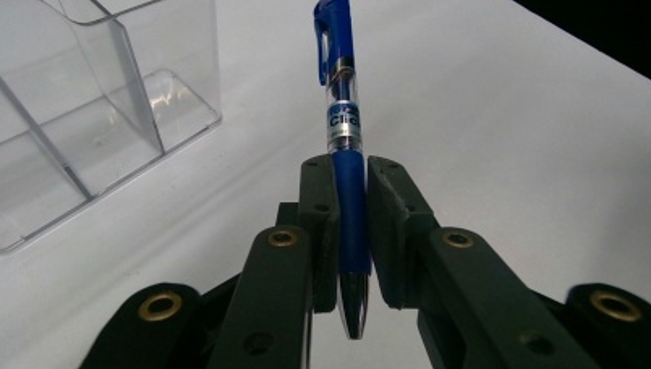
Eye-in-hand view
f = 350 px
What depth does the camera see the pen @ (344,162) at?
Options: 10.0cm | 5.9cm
10.0cm
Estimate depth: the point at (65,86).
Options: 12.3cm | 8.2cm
12.3cm
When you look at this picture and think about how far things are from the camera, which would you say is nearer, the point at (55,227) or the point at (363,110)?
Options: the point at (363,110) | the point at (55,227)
the point at (55,227)
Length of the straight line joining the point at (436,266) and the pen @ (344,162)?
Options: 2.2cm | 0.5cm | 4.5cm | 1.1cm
4.5cm
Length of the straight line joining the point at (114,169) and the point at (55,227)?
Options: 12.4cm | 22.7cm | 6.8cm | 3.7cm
3.7cm
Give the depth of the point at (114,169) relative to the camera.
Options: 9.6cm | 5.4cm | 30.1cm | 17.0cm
17.0cm
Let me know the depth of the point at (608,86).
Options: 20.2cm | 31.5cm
31.5cm
